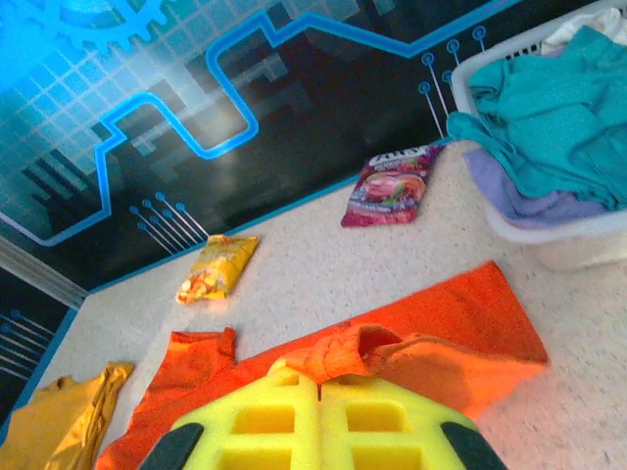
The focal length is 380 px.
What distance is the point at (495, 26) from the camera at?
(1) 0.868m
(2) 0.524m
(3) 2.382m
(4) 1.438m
2
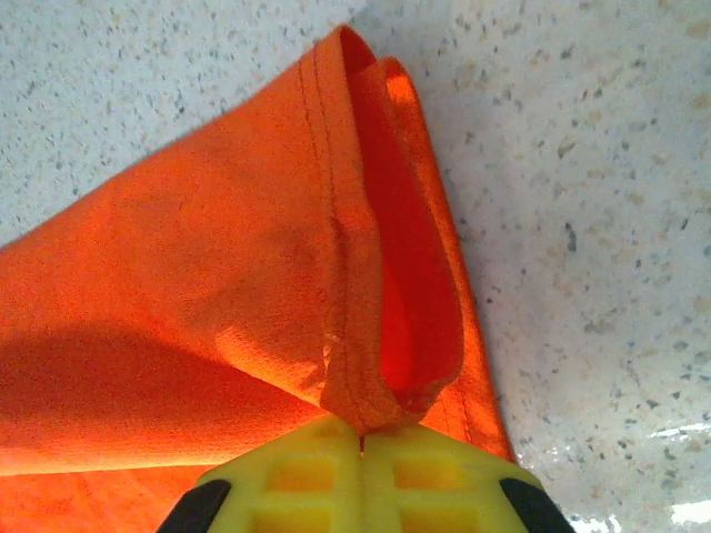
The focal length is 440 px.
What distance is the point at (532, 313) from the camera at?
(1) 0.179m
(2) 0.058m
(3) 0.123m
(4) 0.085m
3
